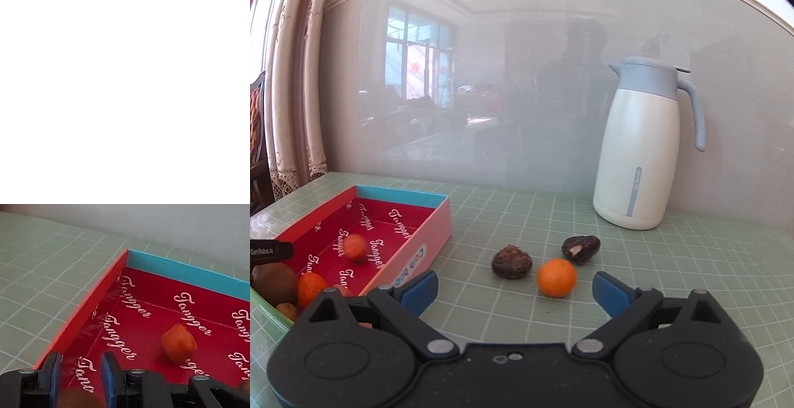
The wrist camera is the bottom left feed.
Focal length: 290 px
Operator: Which is nearer in depth, the orange fruit at column 178, row 343 or the point at column 85, row 230? Format: JSON
Robot: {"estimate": "orange fruit at column 178, row 343"}
Operator: Which is nearer in depth, the point at column 187, row 335 or the point at column 199, row 325? Format: JSON
Robot: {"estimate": "point at column 187, row 335"}
Operator: Which is nearer in depth, the point at column 51, row 256 or the point at column 169, row 267? Format: JSON
Robot: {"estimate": "point at column 169, row 267"}
